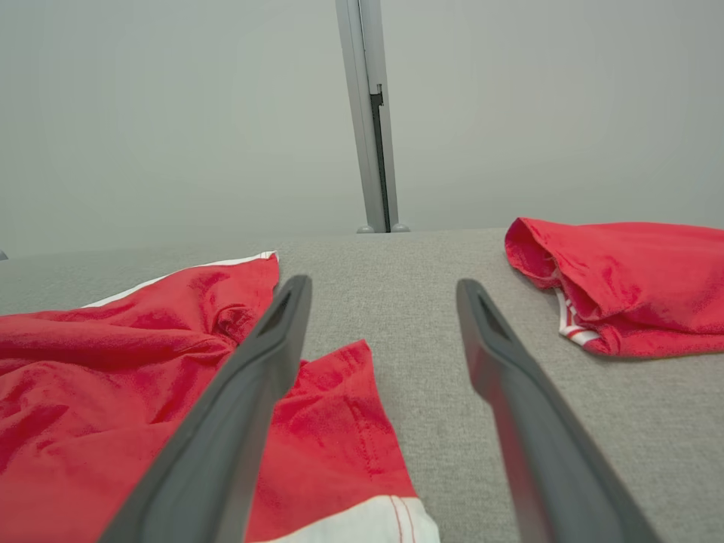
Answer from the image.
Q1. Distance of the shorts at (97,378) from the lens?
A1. Estimated at 10 in.

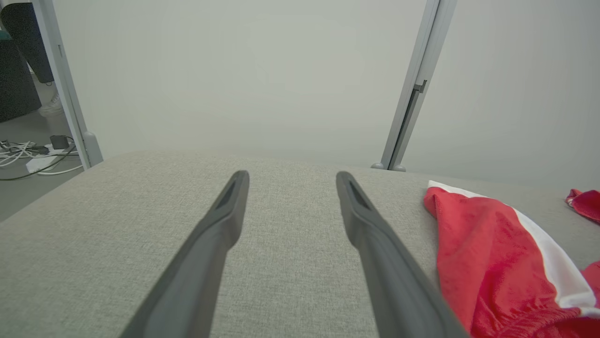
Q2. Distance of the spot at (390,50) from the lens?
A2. Estimated at 24 in.

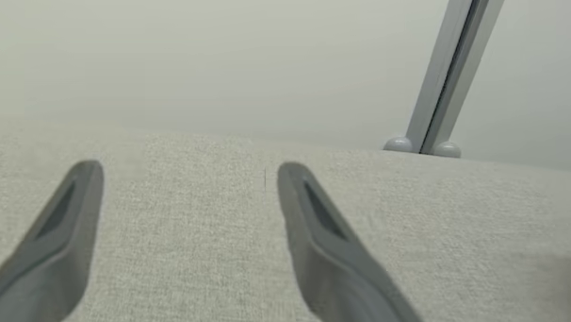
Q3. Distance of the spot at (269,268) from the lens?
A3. Estimated at 10 in.

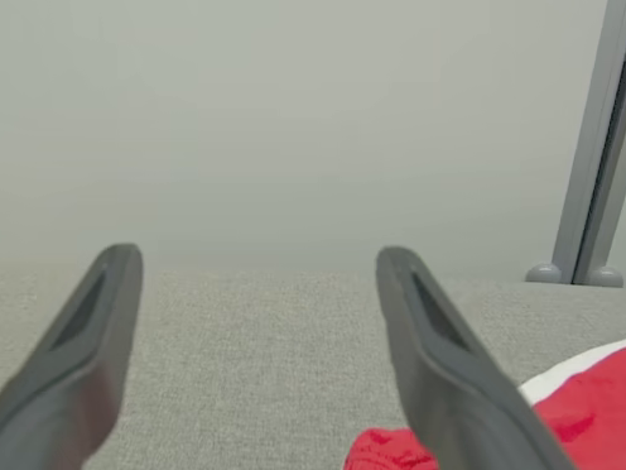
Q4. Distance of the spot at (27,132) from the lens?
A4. Estimated at 30 in.

